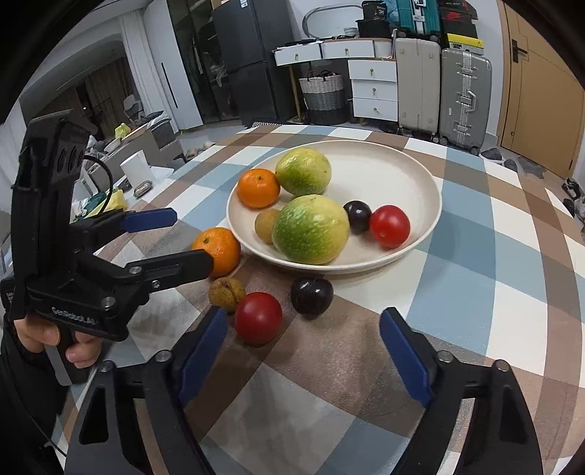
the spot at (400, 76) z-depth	102 cm.
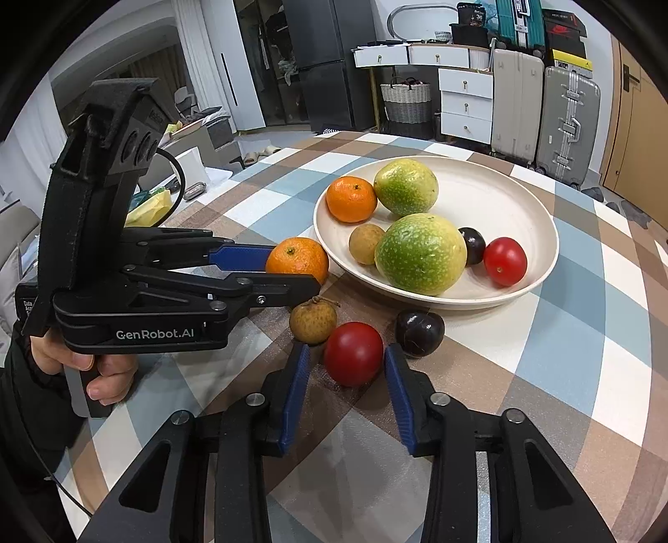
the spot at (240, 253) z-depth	16 cm.
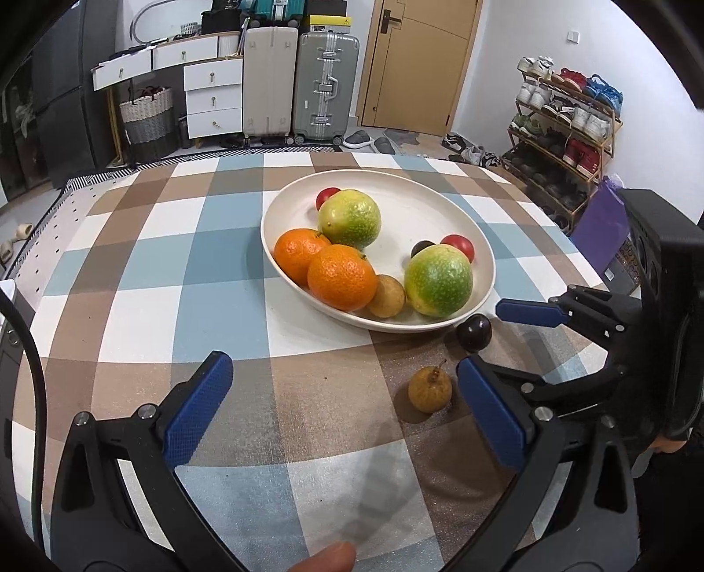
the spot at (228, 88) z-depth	114 cm.
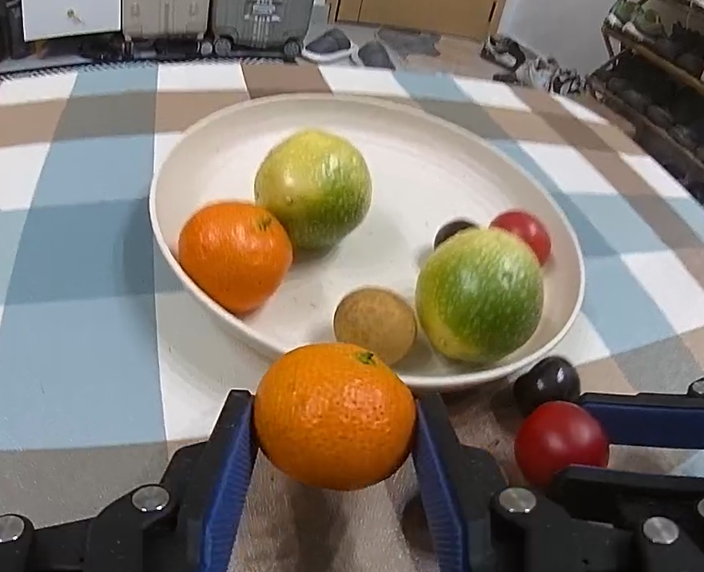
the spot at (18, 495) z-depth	11 cm.
